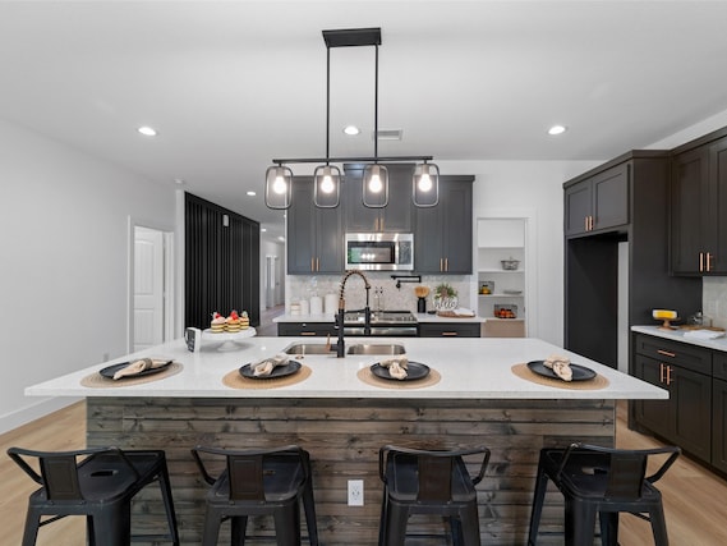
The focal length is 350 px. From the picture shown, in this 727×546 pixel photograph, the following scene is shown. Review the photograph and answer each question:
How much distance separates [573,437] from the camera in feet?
5.32

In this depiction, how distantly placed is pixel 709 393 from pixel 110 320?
569cm

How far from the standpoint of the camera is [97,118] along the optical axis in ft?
10.1

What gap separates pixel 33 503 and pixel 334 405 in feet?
3.68

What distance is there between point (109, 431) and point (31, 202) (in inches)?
111

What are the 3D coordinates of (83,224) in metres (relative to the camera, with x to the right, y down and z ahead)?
(-3.00, -0.52, 3.94)

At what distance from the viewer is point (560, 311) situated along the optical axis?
4.07 metres

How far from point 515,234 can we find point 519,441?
405 cm

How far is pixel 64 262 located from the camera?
12.2 feet

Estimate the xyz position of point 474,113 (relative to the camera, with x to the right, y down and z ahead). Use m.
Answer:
(0.91, -1.30, 2.85)

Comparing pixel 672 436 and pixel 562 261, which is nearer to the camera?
pixel 672 436

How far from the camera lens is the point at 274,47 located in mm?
2077

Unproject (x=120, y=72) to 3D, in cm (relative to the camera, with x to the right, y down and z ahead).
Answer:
(-156, -129, 235)

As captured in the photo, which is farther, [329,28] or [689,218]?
[689,218]

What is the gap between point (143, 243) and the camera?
545 centimetres

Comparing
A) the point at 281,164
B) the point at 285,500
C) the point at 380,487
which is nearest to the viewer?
the point at 285,500

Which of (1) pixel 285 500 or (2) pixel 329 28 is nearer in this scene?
(1) pixel 285 500

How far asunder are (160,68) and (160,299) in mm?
3873

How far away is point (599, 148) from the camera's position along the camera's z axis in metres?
3.63

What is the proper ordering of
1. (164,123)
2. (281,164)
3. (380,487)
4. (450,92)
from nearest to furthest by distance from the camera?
1. (380,487)
2. (281,164)
3. (450,92)
4. (164,123)

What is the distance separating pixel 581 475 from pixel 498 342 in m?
1.08

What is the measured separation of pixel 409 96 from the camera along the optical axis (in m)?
2.60

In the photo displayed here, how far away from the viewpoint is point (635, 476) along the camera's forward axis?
3.99ft
